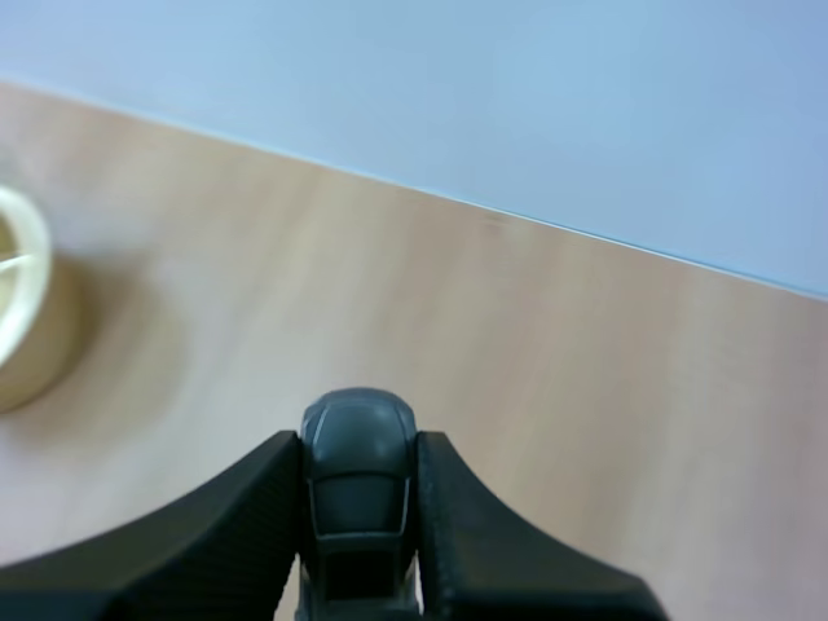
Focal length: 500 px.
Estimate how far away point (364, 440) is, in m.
0.110
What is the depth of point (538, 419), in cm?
30.0
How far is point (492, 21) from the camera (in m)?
0.243
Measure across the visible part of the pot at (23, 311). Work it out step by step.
Physical size ≈ 12.8 cm
Edges: (40, 212), (40, 393)
Apparent size = 393 - 212 = 181 px
